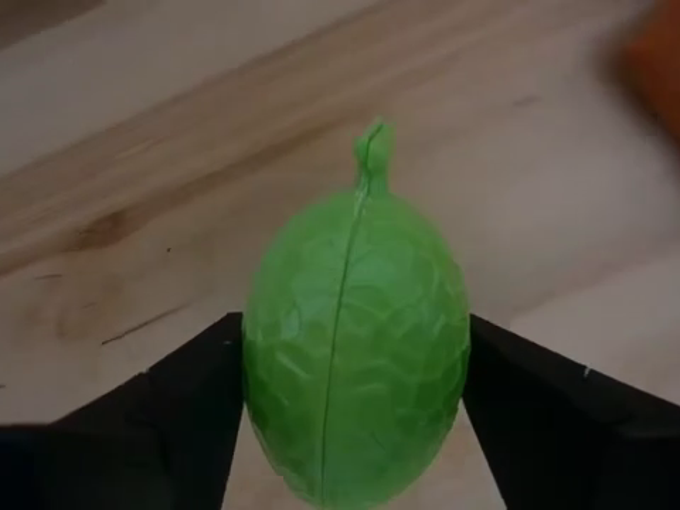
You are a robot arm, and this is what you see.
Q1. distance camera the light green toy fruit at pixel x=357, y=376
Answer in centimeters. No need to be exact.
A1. Roughly 8 centimeters

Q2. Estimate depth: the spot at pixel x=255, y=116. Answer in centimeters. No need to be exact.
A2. Roughly 11 centimeters

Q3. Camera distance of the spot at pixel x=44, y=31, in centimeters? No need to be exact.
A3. Roughly 10 centimeters

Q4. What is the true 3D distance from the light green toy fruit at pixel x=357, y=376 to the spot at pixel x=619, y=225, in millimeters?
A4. Roughly 95 millimeters

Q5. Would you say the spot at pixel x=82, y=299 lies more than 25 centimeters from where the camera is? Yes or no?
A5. No

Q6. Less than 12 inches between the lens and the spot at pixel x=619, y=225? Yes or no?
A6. Yes

